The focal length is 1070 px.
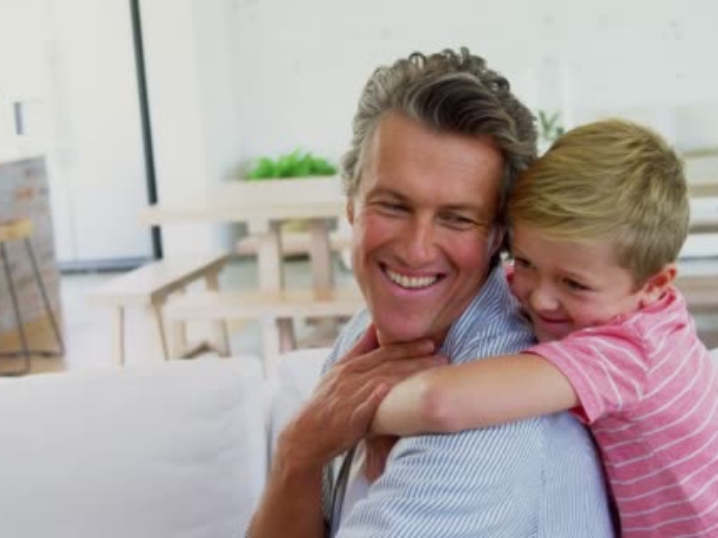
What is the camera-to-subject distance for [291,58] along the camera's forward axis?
8872mm

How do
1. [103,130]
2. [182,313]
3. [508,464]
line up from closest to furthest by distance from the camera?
[508,464] < [182,313] < [103,130]

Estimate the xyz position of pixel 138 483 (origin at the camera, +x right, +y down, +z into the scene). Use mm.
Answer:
(-345, 336, 1680)

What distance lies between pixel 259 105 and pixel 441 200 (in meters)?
7.85

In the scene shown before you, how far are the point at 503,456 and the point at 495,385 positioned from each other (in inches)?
2.8

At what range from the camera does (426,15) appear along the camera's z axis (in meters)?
8.73

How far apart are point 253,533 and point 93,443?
1.32 ft

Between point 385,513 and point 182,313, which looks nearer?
point 385,513

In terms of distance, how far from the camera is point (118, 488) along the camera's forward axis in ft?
5.50

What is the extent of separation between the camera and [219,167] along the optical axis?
8.28 metres

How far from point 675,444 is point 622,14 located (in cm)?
776

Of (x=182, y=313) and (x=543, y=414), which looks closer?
(x=543, y=414)

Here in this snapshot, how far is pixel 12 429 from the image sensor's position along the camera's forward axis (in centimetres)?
171

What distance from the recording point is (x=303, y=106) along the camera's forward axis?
29.2 ft

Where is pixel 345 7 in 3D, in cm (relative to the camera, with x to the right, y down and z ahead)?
(-11, -214, 877)

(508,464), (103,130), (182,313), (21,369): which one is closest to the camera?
(508,464)

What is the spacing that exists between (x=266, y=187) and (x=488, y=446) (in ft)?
13.1

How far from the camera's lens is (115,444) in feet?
5.55

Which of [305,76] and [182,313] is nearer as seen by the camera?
[182,313]

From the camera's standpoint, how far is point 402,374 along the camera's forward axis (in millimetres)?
1263

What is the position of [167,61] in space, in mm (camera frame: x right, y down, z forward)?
(-1410, -1527, 7887)

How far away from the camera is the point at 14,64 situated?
8.12 metres

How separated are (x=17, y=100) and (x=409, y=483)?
7.64m
